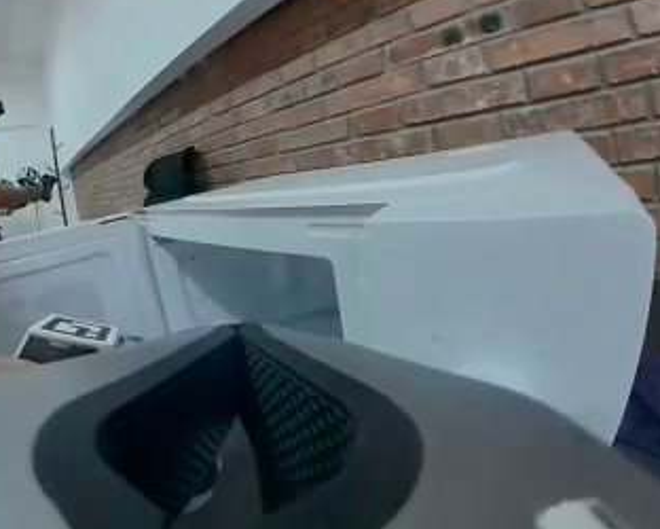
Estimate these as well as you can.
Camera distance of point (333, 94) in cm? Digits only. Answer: 66.2
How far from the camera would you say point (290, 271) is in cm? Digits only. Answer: 57.5
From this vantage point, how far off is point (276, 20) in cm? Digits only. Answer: 65.1
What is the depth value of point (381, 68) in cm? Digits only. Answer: 57.5
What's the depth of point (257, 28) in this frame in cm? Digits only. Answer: 69.1
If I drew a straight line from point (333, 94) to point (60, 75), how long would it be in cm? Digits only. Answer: 296.4
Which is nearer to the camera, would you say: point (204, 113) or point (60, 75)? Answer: point (204, 113)
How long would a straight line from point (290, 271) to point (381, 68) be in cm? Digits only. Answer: 44.0
